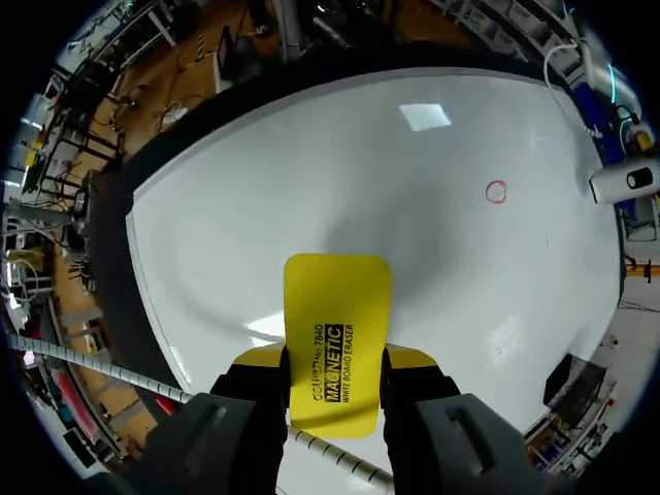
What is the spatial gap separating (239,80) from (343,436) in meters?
0.325

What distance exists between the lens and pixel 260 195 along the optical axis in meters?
0.168

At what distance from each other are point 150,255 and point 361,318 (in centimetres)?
22.3

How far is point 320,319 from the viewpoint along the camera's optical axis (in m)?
0.090

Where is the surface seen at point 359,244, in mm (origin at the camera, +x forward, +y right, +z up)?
(167, 18, 6)

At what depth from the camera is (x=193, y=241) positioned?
168mm

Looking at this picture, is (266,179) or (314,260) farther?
(266,179)

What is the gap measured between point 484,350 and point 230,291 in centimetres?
24.7

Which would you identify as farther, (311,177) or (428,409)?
(311,177)

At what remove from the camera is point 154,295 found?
0.168 meters

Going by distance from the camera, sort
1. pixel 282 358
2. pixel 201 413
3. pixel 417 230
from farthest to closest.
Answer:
pixel 417 230 > pixel 282 358 > pixel 201 413

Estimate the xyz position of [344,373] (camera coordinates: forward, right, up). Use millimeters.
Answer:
(89, 4, -56)

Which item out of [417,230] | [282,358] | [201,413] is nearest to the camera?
[201,413]

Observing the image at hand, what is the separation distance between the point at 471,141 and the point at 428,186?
80 mm

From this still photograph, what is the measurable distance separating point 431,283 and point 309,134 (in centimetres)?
16.2

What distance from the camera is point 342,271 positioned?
9.2 cm

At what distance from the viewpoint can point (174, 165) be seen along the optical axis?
0.169m

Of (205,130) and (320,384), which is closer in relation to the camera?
(320,384)

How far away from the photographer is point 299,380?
89 mm

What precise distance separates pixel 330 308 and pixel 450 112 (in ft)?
0.718

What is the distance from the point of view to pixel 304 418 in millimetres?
87

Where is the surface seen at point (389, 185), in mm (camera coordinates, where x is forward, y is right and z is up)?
(167, 44, 54)

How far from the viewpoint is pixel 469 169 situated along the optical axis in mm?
166
